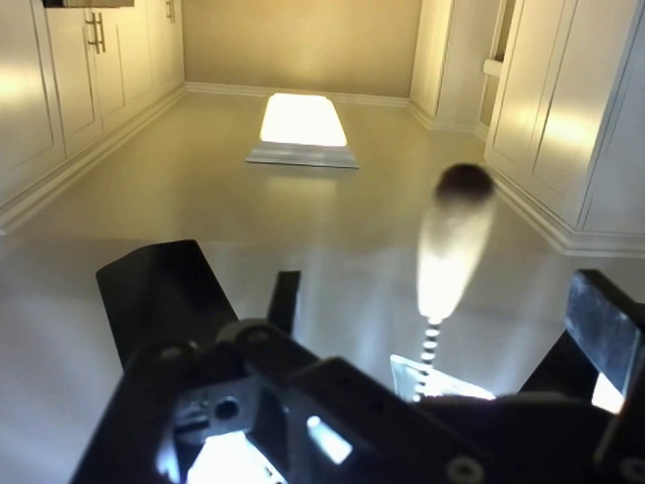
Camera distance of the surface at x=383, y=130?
3277 mm

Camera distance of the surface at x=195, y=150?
2493 mm

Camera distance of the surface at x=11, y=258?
1350 mm

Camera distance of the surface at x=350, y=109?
3906 mm

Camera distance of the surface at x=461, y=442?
74 mm

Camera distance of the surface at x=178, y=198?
1866 mm

